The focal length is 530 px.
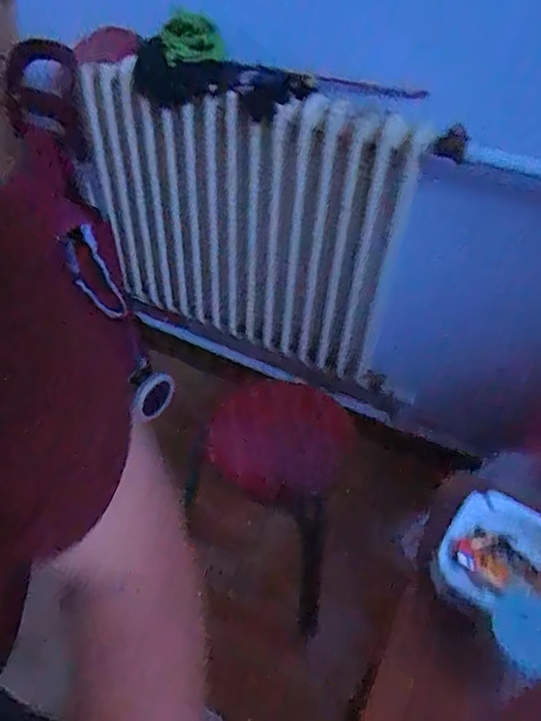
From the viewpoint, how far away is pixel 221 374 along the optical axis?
4.781 ft

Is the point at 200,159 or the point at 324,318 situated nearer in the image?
the point at 200,159

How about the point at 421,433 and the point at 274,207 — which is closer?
the point at 274,207

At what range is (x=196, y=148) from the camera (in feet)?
3.476

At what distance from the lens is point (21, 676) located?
1.501 feet

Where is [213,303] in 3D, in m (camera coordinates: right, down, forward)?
(-0.148, -0.148, 1.382)

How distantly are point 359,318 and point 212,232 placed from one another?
392 millimetres

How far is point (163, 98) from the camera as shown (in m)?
1.020

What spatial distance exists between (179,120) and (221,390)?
2.158ft

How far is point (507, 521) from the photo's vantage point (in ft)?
1.568

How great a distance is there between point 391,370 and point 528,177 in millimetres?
500

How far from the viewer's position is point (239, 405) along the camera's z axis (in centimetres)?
133.6

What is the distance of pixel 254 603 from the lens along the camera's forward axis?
3.788 feet

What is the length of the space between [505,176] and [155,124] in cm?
66.4

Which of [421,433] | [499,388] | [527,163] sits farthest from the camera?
[421,433]

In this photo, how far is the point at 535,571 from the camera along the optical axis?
0.457m

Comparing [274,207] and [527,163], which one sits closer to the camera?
[527,163]

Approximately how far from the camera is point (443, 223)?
1.038 m

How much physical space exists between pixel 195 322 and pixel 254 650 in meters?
0.805

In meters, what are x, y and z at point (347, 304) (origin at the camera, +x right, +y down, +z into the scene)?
(0.170, -0.123, 1.176)

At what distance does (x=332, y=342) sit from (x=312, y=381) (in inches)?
5.37

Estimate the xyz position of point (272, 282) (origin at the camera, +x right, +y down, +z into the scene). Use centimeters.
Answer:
(0.5, -18.3, 125.5)

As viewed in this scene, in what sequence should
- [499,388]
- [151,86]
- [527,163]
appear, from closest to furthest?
1. [527,163]
2. [151,86]
3. [499,388]
